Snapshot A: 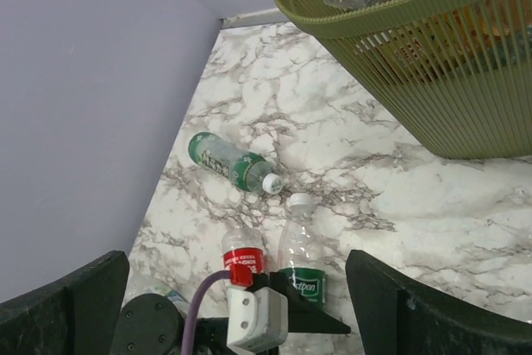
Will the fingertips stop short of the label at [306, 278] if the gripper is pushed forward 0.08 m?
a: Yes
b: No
a
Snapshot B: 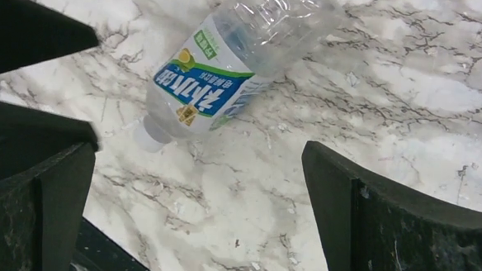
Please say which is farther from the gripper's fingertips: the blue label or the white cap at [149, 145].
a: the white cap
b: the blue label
a
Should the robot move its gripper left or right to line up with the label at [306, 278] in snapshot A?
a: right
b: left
a
